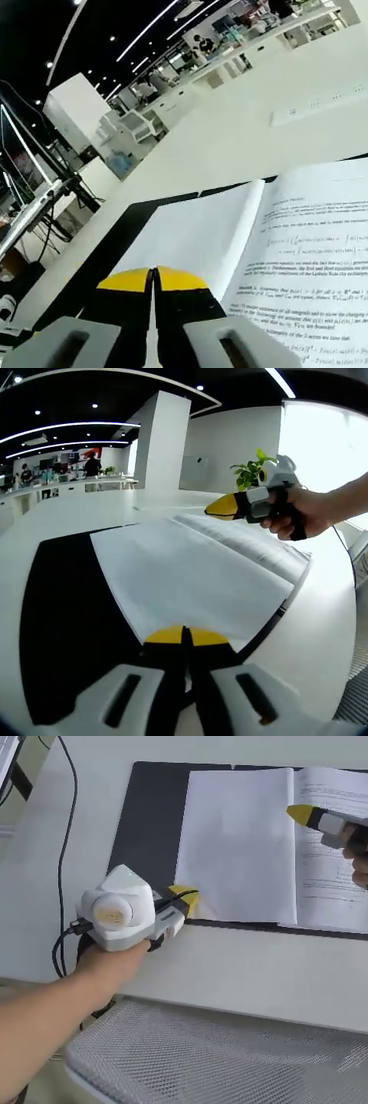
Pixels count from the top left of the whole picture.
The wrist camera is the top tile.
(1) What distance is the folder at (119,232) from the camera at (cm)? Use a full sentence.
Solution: The folder at (119,232) appears at a camera distance of 35 cm.
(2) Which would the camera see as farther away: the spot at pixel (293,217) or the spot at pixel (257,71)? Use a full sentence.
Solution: Between the spot at pixel (293,217) and the spot at pixel (257,71), the more distant from the lens is the spot at pixel (257,71).
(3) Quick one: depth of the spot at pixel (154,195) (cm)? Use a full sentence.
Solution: Looking through the camera, the spot at pixel (154,195) is about 39 cm away.
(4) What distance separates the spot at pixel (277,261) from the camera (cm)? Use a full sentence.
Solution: The spot at pixel (277,261) lies at roughly 13 cm from the camera.
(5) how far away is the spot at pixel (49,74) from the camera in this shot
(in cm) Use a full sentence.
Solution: Looking through the camera, the spot at pixel (49,74) is about 327 cm away.
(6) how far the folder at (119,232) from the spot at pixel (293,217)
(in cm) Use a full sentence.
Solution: The straight-line distance between the folder at (119,232) and the spot at pixel (293,217) is 29 cm.
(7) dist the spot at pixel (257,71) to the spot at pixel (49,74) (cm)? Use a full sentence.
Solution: The estimated distance from the spot at pixel (49,74) to the spot at pixel (257,71) is 432 cm.
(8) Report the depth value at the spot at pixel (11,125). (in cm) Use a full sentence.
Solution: The camera sees the spot at pixel (11,125) at a depth of 36 cm.
